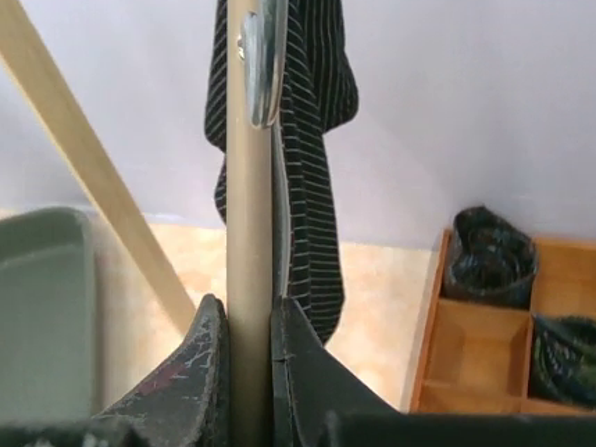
Query: Is the spot at pixel (495, 220) at a shallower depth than the spot at pixel (409, 22)? Format: JSON
Result: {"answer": false}
Query: Is the spot at pixel (507, 404) at a shallower depth than the spot at pixel (27, 325)? Format: JSON
Result: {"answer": true}
Query: Is the spot at pixel (204, 367) at a shallower depth than the spot at pixel (452, 186)? Format: JSON
Result: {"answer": true}
Query: What is the distance between the camera and the spot at pixel (170, 281) (mm)? Format: JSON
Result: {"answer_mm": 480}
Query: Quick check: how far is the spot at pixel (409, 22) from the spot at pixel (170, 281) (mm)? Format: JSON
Result: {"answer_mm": 278}
